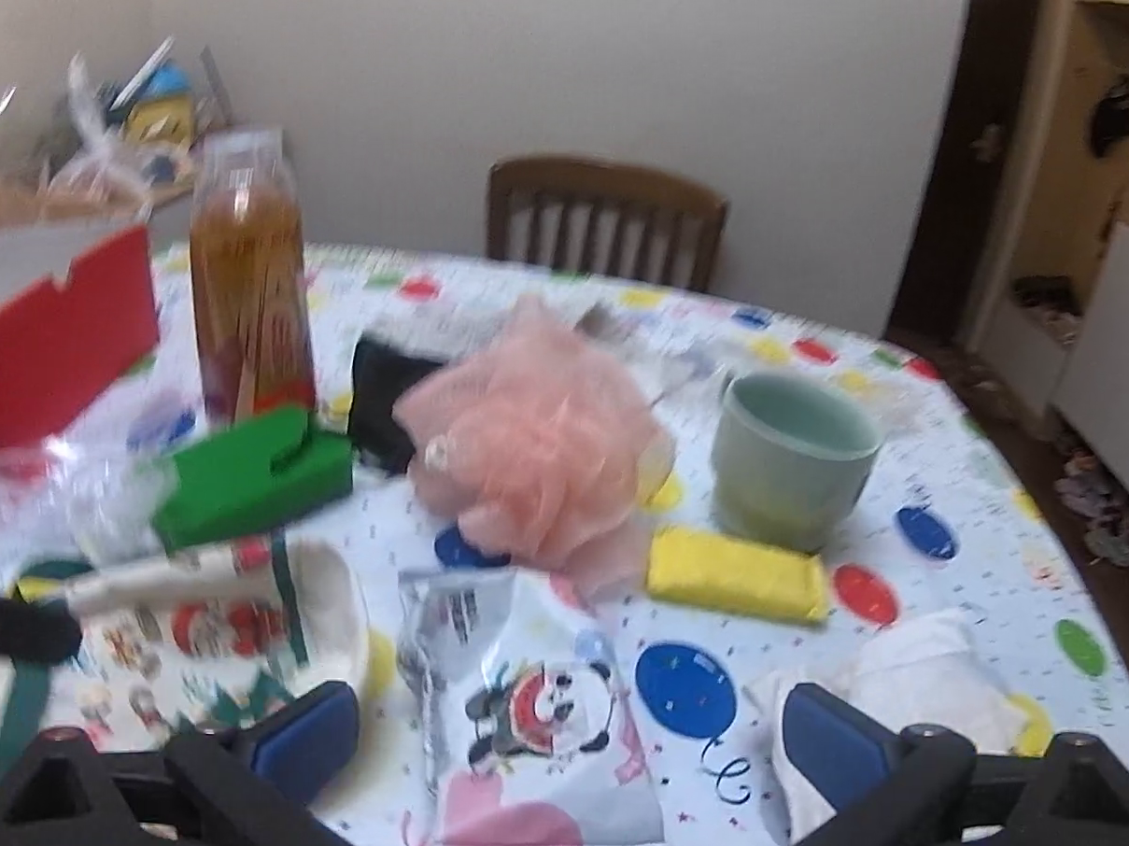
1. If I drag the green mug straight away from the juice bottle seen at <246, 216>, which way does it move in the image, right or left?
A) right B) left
A
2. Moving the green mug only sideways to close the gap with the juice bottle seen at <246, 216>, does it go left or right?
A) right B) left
B
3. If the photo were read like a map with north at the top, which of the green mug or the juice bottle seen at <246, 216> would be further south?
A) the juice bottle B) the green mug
B
